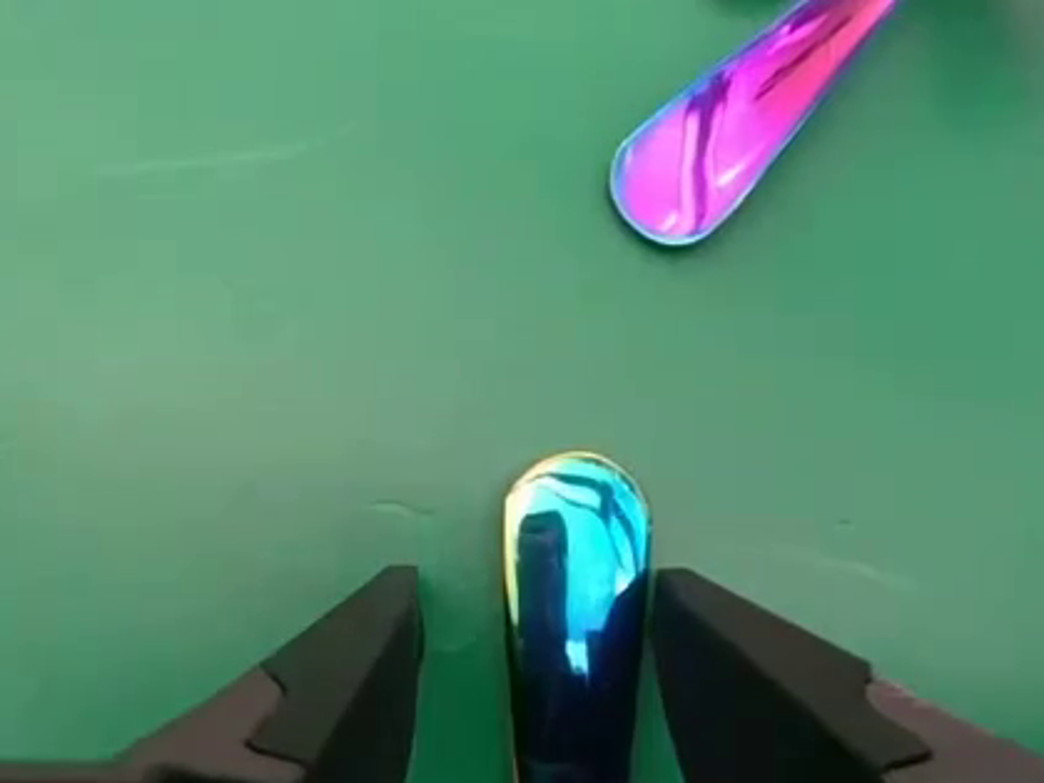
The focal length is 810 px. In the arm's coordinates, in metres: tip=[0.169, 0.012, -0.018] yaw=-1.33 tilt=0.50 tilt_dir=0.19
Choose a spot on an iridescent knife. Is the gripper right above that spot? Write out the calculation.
Iridescent knife: at (574, 502)
Where the gripper would land: (537, 591)
Error right in the image: about 0.004 m
Error up in the image: about 0.012 m
Image right, in the arm's axes = (cos(yaw), sin(yaw)) = (cos(-1.33), sin(-1.33)) = (0.238, -0.971)
Image up, in the arm's axes = (-sin(yaw), cos(yaw)) = (0.971, 0.238)
Move = error right * image right + error up * image up = 0.004 * (0.238, -0.971) + 0.012 * (0.971, 0.238) = (0.013, -0.001) m
Goal = tip + move = (0.169, 0.012) + (0.013, -0.001) = (0.182, 0.011) m
Distance to move = sqrt(0.013^2 + (-0.001)^2) = 0.013 m
Lined up (within 0.02 m)? 0.013 < 0.02, so yes
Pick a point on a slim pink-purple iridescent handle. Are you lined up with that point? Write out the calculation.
Slim pink-purple iridescent handle: at (696, 158)
Where the gripper would land: (537, 591)
Error right in the image: about 0.022 m
Error up in the image: about 0.060 m
Image right, in the arm's axes = (cos(yaw), sin(yaw)) = (cos(-1.33), sin(-1.33)) = (0.238, -0.971)
Image up, in the arm's axes = (-sin(yaw), cos(yaw)) = (0.971, 0.238)
Move = error right * image right + error up * image up = 0.022 * (0.238, -0.971) + 0.060 * (0.971, 0.238) = (0.063, -0.007) m
Goal = tip + move = (0.169, 0.012) + (0.063, -0.007) = (0.232, 0.005) m
Distance to move = sqrt(0.063^2 + (-0.007)^2) = 0.063 m
Lined up (within 0.02 m)? 0.063 >= 0.02, so no
